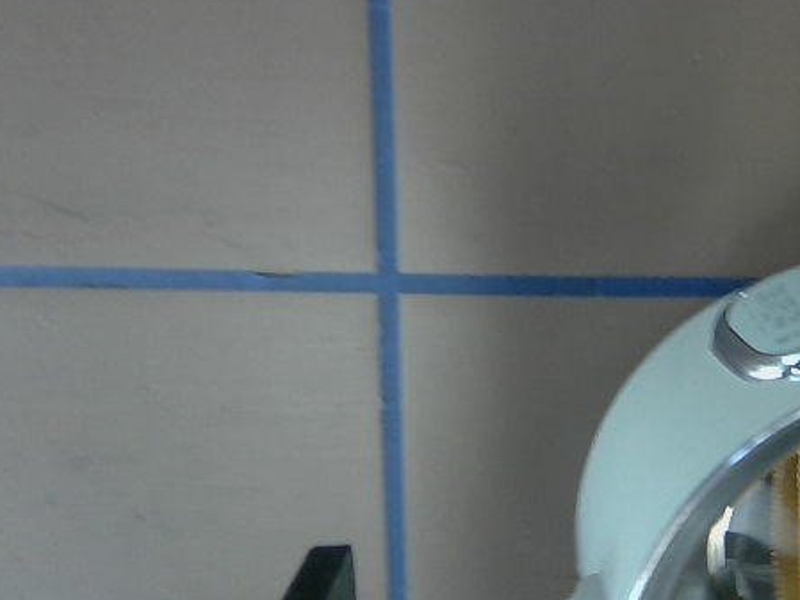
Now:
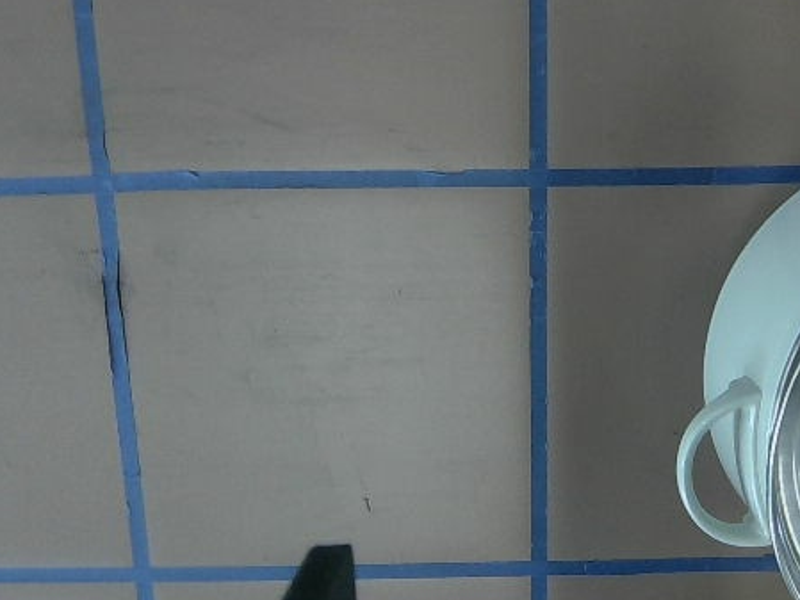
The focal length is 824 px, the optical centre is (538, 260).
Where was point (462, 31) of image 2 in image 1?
[291, 108]
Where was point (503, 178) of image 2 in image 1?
[344, 283]
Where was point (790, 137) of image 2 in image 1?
[693, 243]
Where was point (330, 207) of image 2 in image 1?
[139, 312]
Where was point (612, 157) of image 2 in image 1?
[476, 261]
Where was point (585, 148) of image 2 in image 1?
[444, 250]
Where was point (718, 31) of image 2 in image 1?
[606, 114]
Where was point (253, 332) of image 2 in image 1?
[57, 451]
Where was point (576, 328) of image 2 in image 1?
[436, 457]
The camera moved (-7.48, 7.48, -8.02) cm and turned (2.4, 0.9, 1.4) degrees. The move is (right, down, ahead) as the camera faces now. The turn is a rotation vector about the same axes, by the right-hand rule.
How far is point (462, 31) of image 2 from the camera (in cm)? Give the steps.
Same point in image 1: (291, 108)
Lens distortion: small
Corrected for the turn = (291, 108) rotated by (-2.4, -0.9, -1.4) degrees = (275, 149)
Shift in x = 275 - 462 = -187 px
Pixels from centre = 275 - 538 = -263 px
Depth = (focal length * move right - pixels from centre * move ahead) / shift = (824 * (-7.48) - (-263) * (-8.02)) / (-187) = (-6163.52 - 2109.26) / (-187) = -8272.78 / (-187) = 44.2 cm
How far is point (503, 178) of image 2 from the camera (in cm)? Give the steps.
Same point in image 1: (344, 283)
Lens distortion: small
Corrected for the turn = (344, 283) rotated by (-2.4, -0.9, -1.4) degrees = (331, 323)
Shift in x = 331 - 503 = -172 px
Pixels from centre = 331 - 538 = -207 px
Depth = (focal length * move right - pixels from centre * move ahead) / shift = (824 * (-7.48) - (-207) * (-8.02)) / (-172) = (-6163.52 - 1660.14) / (-172) = -7823.66 / (-172) = 45.5 cm
